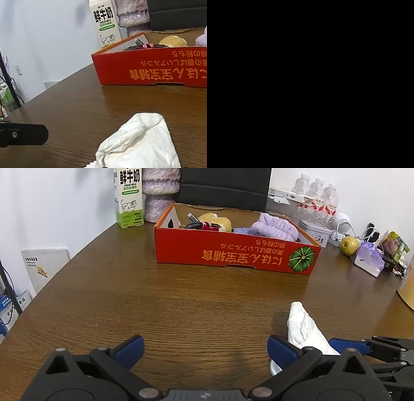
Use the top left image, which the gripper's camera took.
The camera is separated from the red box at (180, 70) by 0.312 m.
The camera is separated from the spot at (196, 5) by 0.468 m.
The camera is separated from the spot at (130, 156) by 0.138 m.
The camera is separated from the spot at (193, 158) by 0.170 m.
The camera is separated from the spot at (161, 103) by 0.292 m.
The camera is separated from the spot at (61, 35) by 1.078 m.
